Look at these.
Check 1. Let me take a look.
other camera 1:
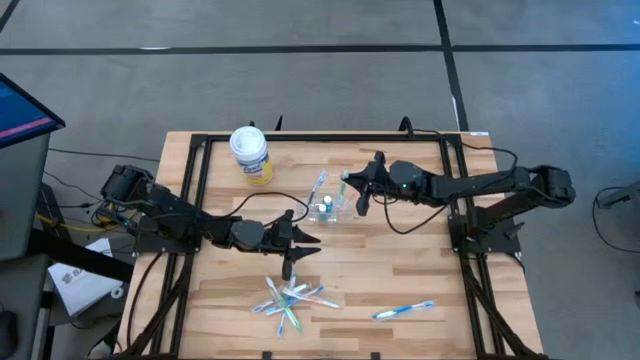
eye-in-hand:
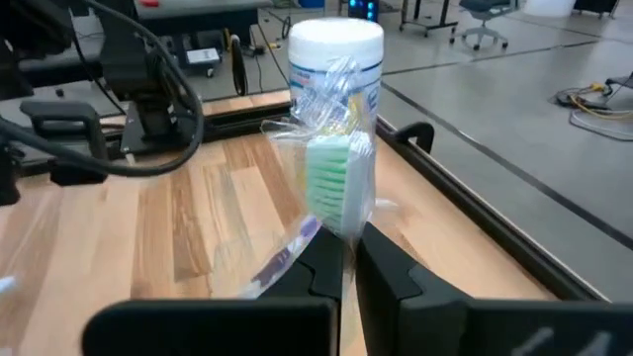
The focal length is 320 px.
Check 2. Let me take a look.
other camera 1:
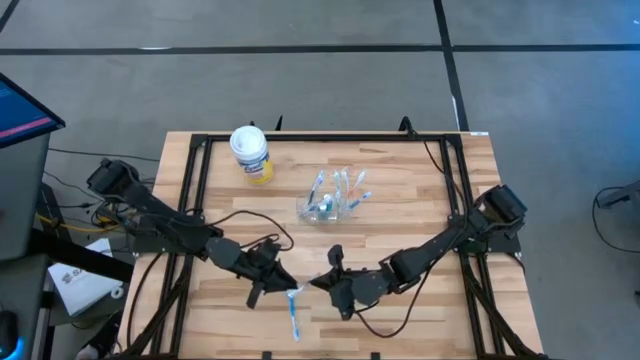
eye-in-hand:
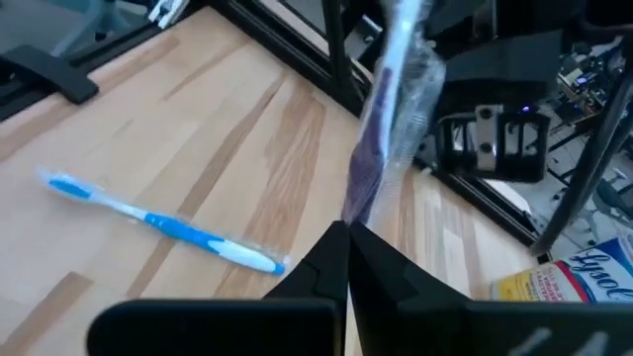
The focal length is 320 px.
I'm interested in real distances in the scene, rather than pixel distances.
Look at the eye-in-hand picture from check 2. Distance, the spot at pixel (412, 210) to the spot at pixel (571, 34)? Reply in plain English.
The distance is about 13.0 in.

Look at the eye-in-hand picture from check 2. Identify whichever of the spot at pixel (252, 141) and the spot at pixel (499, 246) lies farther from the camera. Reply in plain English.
The spot at pixel (499, 246) is farther.

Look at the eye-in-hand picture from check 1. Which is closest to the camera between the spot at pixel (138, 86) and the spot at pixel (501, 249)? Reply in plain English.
Going with the spot at pixel (501, 249).

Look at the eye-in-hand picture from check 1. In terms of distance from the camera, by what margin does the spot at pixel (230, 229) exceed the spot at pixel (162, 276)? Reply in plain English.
About 2.2 in.

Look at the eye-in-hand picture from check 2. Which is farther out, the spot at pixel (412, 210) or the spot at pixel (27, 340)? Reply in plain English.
I'd go with the spot at pixel (412, 210).

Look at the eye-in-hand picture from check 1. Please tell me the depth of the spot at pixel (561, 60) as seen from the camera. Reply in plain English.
Its depth is about 146.0 in.

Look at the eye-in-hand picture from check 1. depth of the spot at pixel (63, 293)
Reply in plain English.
It's 13.0 in away.

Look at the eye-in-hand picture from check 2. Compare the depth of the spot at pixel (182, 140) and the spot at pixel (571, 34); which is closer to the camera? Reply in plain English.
The spot at pixel (571, 34) is in front.

